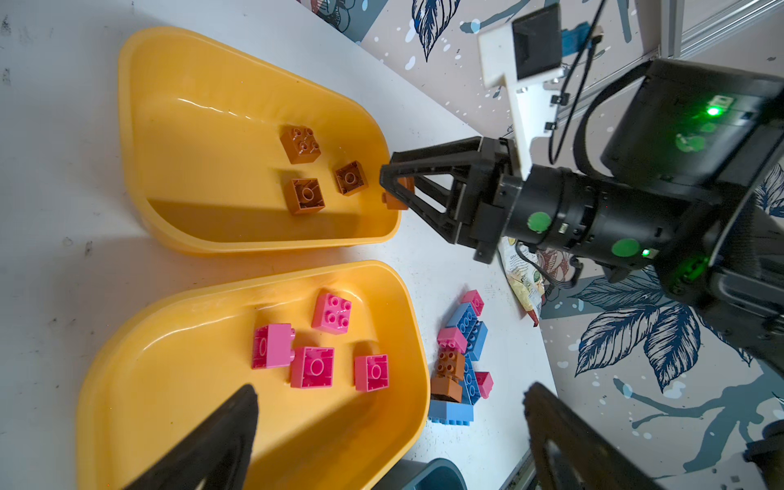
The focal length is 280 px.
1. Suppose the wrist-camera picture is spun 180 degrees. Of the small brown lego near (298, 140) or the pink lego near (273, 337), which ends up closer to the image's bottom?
The small brown lego.
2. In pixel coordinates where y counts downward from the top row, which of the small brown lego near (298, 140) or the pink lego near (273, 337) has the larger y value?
The pink lego.
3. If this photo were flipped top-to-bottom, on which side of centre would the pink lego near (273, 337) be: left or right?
Left.
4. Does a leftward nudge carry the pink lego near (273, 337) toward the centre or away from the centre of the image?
Away from the centre.
